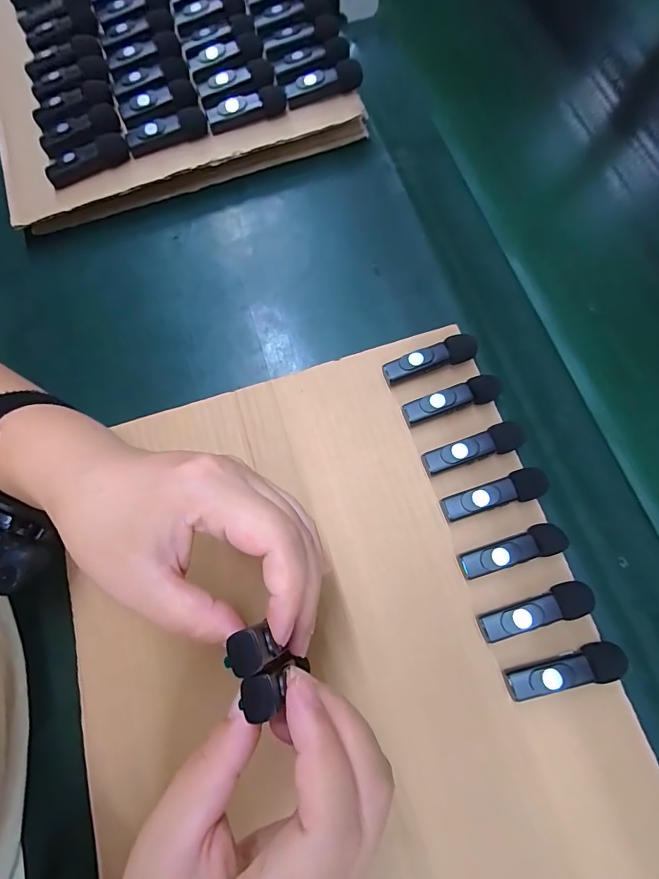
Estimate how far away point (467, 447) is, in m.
0.269
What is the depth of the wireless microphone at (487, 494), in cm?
26.6
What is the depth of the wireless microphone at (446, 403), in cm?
28.7
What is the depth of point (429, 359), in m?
0.288
